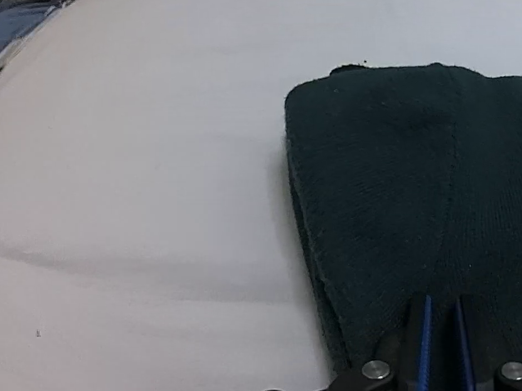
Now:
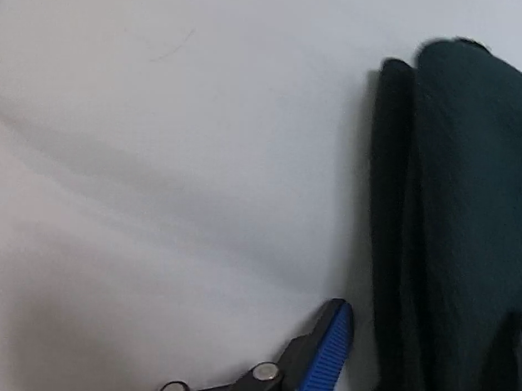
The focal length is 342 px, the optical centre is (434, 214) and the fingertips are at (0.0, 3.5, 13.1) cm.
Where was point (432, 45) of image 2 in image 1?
[291, 93]
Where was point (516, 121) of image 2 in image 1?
[402, 117]
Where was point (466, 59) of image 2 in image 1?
[328, 89]
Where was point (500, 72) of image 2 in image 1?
[373, 81]
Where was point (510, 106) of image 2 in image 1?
[392, 106]
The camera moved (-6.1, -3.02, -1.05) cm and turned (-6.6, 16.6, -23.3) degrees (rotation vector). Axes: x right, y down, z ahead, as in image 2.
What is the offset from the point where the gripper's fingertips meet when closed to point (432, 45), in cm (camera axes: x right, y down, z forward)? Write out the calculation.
Match in image 1: (291, 93)
Lens distortion: large, but it mostly cancels out here
Corrected for the turn = (291, 93) rotated by (6.6, -16.6, 23.3) degrees = (232, -60)
Disparity in x = 232 - 432 = -200 px
Pixels from centre = 232 - 434 = -202 px
Depth = (focal length * move right - pixels from centre * move ahead) / disparity = (342 * (-6.1) - (-202) * (-1.05)) / (-200) = (-2086.2 - 212.1) / (-200) = -2298.3 / (-200) = 11.5 cm
Right of the camera ~ 0.0 cm
Down from the camera ~ -6.3 cm
From the fingertips = (right, down, depth) - fingertips = (0.0, -6.3, 11.5) - (0.0, 3.5, 13.1) = (0.0, -9.8, -1.6) cm
Is that point where the fingertips would close? no
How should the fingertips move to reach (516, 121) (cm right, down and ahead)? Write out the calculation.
Match in image 1: (402, 117)
Lens distortion: small
Corrected for the turn = (402, 117) rotated by (6.6, -16.6, 23.3) degrees = (351, 40)
Disparity in x = 351 - 516 = -165 px
Pixels from centre = 351 - 434 = -83 px
Depth = (focal length * move right - pixels from centre * move ahead) / disparity = (342 * (-6.1) - (-83) * (-1.05)) / (-165) = (-2086.2 - 87.15) / (-165) = -2173.35 / (-165) = 13.2 cm
Right of the camera ~ 3.3 cm
Down from the camera ~ -3.8 cm
From the fingertips = (right, down, depth) - fingertips = (3.3, -3.8, 13.2) - (0.0, 3.5, 13.1) = (3.3, -7.3, 0.1) cm
Is that point where the fingertips would close? no
